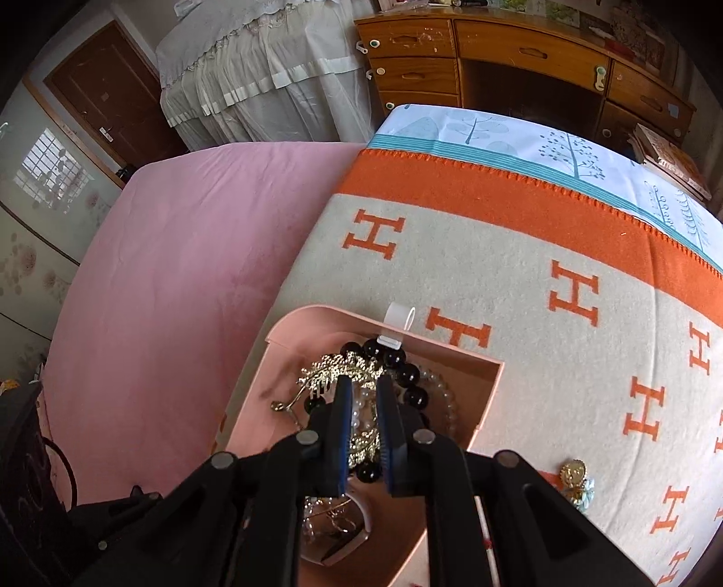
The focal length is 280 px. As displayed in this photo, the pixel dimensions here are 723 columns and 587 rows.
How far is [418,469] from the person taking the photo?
7.1 centimetres

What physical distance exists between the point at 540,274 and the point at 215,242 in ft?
1.79

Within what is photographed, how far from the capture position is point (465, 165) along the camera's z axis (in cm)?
23.3

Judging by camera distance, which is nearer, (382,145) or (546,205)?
(546,205)

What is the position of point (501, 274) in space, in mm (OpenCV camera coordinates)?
(104, -28, 187)

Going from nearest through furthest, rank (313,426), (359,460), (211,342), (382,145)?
(313,426) < (359,460) < (382,145) < (211,342)

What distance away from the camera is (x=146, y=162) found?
1.80 meters

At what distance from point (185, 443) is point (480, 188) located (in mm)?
533

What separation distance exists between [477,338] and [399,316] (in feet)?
0.19

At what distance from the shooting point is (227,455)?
0.07 metres

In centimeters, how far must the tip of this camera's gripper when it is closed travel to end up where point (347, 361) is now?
5.1

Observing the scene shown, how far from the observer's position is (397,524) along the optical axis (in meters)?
0.14

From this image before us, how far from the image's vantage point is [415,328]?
0.626 feet

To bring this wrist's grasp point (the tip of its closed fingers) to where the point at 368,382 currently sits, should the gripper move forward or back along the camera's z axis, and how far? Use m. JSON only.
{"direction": "forward", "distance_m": 0.043}

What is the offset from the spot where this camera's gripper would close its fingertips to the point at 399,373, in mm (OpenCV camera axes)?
(21, 2, 38)

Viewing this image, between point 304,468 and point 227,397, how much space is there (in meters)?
0.35

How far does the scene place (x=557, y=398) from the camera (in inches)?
5.68

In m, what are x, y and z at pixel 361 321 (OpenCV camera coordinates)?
(-0.001, 0.006, 0.156)

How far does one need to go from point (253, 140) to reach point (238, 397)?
1.45m

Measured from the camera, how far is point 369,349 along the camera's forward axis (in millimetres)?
175

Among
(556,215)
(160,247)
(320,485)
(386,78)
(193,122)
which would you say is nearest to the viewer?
(320,485)

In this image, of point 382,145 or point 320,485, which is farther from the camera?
point 382,145

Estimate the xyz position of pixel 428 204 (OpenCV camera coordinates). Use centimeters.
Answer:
(5.8, -9.4, 22.7)

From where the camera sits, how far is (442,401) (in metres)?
0.16

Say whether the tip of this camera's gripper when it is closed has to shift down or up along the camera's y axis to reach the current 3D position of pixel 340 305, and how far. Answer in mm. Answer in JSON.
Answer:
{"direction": "up", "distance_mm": 41}

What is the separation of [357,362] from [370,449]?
0.188 ft

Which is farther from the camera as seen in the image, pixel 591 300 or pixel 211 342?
pixel 211 342
